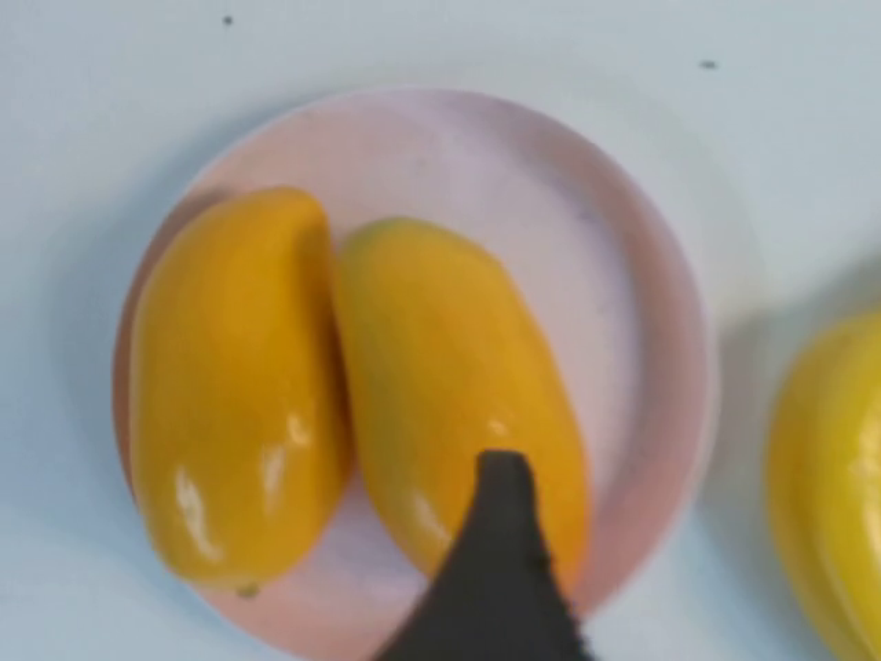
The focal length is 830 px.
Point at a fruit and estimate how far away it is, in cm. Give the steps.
Pixel: (237, 423)
Opposite edges: (215, 206), (253, 587)
Span in the image = sqrt((253 - 215)^2 + (587 - 206)^2) = 383 px
True span ≈ 11.3 cm
Depth = focal length * true span / span in the image = 830 * 11.3 / 383 = 24.5 cm
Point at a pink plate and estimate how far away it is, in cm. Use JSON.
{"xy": [478, 164], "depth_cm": 27.1}
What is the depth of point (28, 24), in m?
0.296
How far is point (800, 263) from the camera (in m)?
0.265
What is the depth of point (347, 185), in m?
0.278
